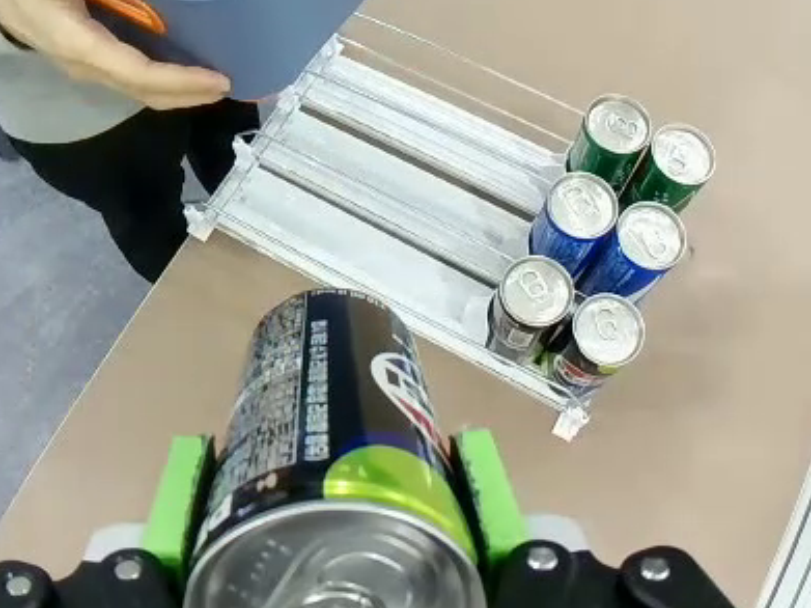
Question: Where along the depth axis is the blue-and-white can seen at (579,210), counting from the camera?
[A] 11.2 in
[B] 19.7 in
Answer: [B] 19.7 in

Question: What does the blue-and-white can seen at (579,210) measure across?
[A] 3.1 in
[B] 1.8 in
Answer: [B] 1.8 in

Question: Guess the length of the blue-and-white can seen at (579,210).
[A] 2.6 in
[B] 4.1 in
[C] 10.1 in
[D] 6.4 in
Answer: [A] 2.6 in

